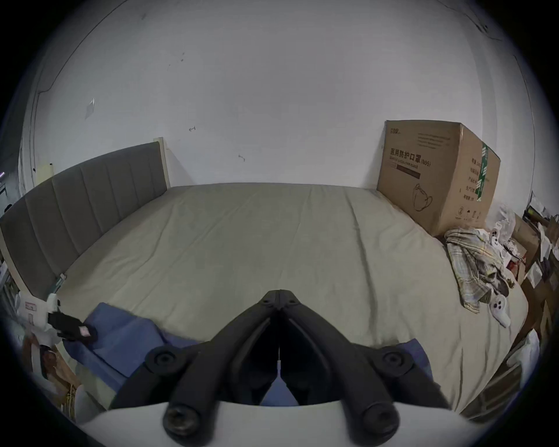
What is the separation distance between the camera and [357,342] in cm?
21.4

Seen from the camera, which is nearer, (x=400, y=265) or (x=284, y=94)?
(x=400, y=265)

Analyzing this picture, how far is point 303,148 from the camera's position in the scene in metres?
0.933

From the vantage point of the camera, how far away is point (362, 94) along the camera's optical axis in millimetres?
728

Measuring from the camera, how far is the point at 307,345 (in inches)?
2.40

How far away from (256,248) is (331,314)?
258mm

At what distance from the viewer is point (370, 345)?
0.205 m

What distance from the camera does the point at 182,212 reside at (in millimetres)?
646

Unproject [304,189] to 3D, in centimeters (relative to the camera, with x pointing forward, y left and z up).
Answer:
(92.4, -14.4, 19.7)

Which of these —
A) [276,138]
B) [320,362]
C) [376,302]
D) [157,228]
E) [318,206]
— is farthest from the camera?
[276,138]

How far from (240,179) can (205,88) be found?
663 mm

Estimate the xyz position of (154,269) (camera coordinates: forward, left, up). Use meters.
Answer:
(0.347, 0.333, -0.120)

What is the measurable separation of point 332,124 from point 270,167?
47.8 centimetres

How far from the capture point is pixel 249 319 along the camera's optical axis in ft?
0.244

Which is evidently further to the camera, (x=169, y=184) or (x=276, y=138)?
(x=169, y=184)

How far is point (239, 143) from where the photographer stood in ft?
3.018

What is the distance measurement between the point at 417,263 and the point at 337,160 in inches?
30.75

